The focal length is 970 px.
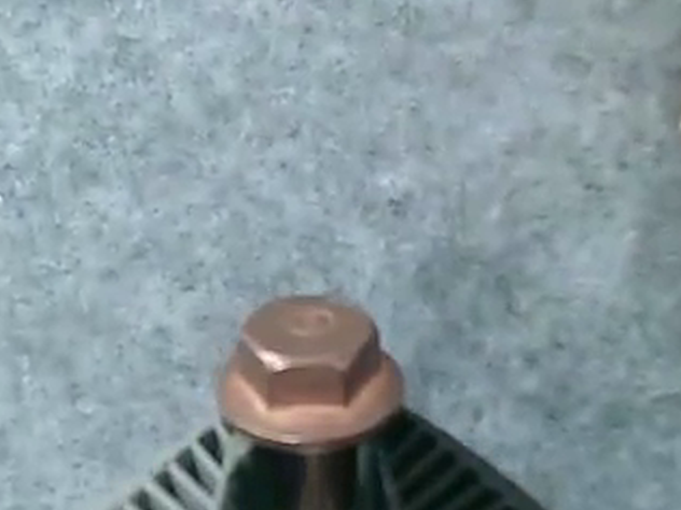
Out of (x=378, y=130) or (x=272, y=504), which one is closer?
(x=272, y=504)

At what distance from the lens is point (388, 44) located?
0.193 m

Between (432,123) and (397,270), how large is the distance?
30 millimetres

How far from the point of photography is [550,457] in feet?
0.557

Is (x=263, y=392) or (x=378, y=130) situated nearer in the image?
(x=263, y=392)

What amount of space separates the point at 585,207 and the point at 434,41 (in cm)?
4.4

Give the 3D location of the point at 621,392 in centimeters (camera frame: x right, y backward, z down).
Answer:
(5.1, -17.2, 2.5)

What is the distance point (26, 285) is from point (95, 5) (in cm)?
5.8

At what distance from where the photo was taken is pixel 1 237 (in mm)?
188

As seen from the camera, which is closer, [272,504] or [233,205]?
[272,504]

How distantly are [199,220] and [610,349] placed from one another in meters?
0.081

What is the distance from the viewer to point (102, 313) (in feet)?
0.599

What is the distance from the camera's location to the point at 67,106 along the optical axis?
0.637ft

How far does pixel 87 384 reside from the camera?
0.588ft

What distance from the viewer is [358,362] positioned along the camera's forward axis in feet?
0.377

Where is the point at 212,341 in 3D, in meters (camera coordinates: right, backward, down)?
(-0.024, -0.180, 0.016)

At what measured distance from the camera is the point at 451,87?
189mm

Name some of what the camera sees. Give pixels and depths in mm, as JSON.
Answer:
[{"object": "copper bolt", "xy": [317, 437], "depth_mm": 112}]
